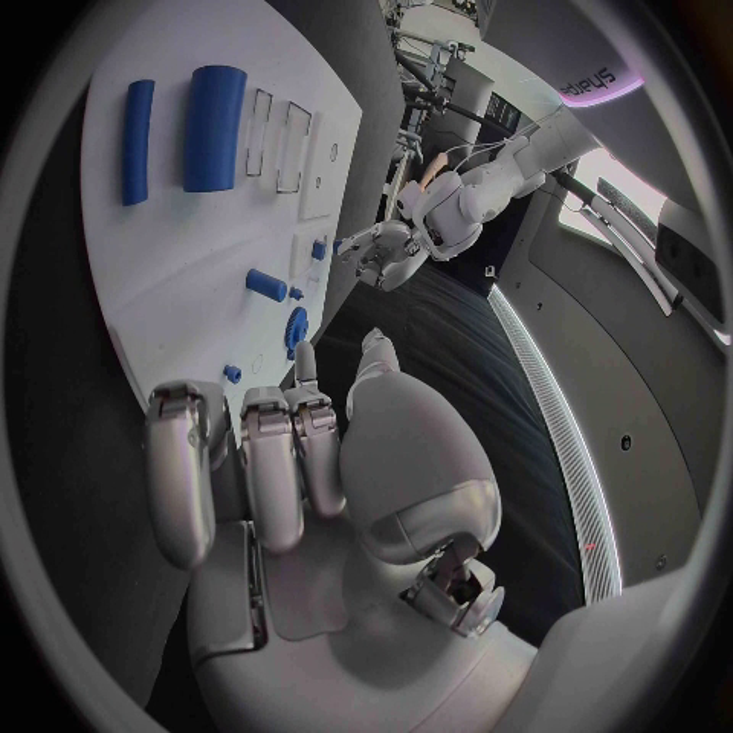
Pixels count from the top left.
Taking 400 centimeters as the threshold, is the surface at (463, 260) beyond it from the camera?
No
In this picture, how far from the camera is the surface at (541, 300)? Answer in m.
About 1.617 meters
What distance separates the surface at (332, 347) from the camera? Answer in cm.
About 101.1 centimeters
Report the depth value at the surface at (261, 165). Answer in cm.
About 12.4 centimeters
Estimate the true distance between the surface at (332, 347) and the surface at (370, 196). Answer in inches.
About 24.0 inches
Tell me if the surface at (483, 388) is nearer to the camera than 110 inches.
Yes
